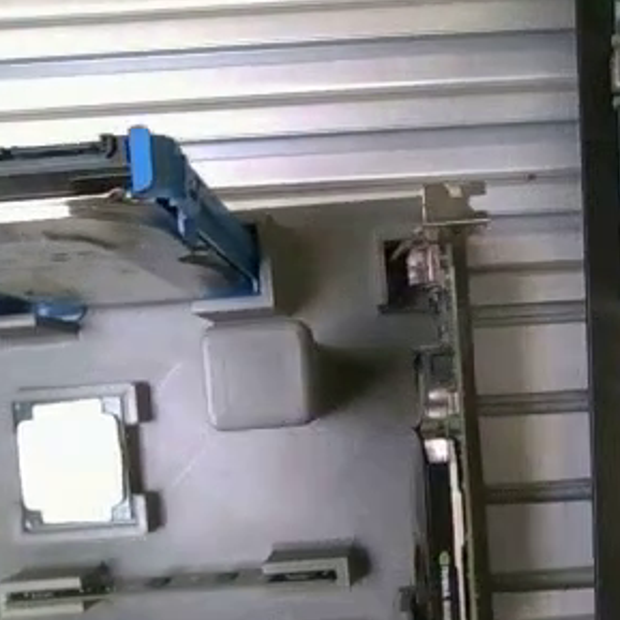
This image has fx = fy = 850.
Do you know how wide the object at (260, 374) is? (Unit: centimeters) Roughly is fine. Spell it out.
three centimetres

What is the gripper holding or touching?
No gripper is clearly visible, so nothing can be seen being held.

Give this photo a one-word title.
Hardware

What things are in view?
Square metal-topped chip, blue-ended drive-like part, upright circuit card, memory-like stick, grey tray, ridged metal surface

